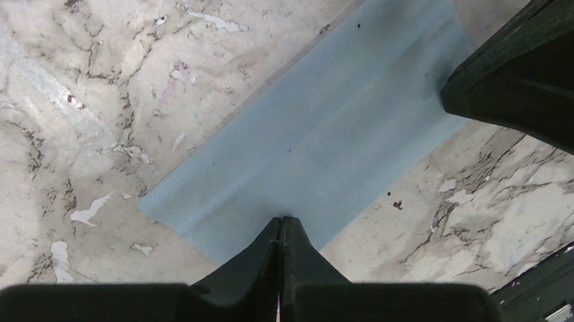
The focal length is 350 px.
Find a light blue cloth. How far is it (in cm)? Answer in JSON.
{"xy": [342, 125], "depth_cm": 13.8}
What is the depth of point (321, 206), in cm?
15.2
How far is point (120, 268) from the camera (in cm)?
14.8
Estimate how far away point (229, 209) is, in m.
0.143
